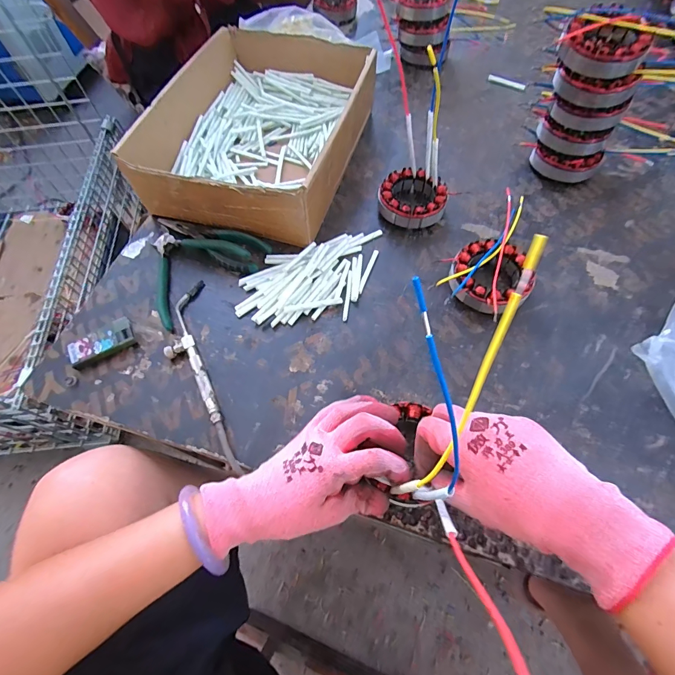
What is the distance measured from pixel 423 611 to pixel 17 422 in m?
0.902

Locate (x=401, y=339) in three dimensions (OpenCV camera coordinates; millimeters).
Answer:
(70, 2, 405)

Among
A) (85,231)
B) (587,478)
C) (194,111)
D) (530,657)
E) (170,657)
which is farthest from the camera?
(85,231)

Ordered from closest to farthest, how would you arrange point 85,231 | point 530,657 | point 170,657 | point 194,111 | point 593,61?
point 170,657, point 593,61, point 194,111, point 530,657, point 85,231

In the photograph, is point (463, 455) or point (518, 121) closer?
point (463, 455)

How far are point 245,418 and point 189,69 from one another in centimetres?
47.7

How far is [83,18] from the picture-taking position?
90.1cm

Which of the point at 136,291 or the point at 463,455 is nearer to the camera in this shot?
the point at 463,455

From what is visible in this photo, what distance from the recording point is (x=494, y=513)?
0.760ft

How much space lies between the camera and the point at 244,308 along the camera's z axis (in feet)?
1.383

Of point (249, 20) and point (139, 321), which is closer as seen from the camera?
point (139, 321)

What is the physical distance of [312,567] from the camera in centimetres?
78.6

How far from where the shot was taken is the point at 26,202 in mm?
1211

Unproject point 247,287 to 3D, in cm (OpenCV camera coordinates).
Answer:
(-10.7, -5.9, 43.6)

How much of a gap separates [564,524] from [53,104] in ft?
4.110

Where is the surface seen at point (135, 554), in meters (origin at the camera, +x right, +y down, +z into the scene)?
(-0.142, 0.152, 0.257)

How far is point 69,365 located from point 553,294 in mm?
542

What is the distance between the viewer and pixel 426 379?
38.0 centimetres

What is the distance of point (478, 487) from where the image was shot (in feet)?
0.778

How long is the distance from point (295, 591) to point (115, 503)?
0.622 metres

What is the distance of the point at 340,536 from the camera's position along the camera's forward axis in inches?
32.10

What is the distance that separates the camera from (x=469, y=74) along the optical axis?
63.7 centimetres

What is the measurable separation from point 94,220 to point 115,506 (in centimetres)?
77.7
